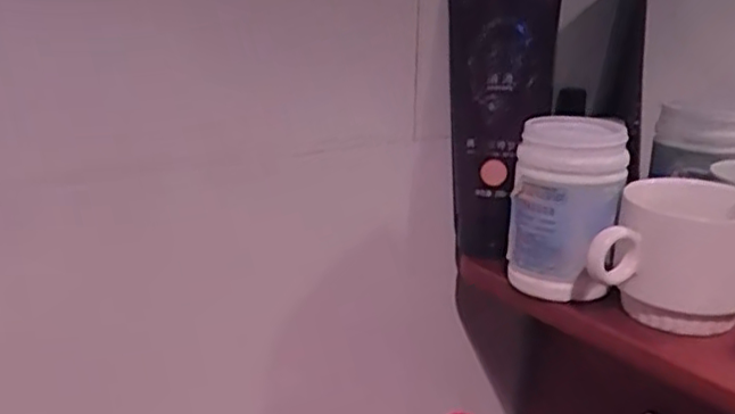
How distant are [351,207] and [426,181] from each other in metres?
0.057

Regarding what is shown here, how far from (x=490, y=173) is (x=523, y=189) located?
0.054 metres

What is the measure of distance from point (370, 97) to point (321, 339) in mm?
236

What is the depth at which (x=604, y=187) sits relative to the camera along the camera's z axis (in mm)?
419

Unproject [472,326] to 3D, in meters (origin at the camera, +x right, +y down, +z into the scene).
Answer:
(0.083, 0.095, 0.575)

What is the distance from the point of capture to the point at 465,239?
52.1 centimetres

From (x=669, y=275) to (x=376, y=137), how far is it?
192mm

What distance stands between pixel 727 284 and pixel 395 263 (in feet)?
0.781

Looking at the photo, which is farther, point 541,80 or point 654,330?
point 541,80

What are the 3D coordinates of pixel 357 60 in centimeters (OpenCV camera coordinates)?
(-0.5, -8.0, 41.0)

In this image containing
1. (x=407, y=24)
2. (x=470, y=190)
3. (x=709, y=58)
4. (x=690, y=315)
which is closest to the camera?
(x=690, y=315)

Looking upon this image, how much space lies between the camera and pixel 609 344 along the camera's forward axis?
0.412 m

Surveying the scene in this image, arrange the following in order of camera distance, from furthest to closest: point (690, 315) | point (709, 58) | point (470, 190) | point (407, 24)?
point (709, 58) → point (470, 190) → point (407, 24) → point (690, 315)

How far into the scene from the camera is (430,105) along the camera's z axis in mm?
495

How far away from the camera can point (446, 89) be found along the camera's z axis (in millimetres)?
502

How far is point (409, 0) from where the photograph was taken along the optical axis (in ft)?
1.439

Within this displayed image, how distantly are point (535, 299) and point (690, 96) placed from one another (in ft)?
1.113

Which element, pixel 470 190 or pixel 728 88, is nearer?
pixel 470 190

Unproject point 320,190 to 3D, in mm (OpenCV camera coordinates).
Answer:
(-30, -11, 484)

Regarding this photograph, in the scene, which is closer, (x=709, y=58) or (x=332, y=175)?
(x=332, y=175)

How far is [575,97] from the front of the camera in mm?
537

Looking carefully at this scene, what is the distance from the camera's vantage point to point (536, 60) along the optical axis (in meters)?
0.465

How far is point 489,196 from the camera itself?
0.492 metres
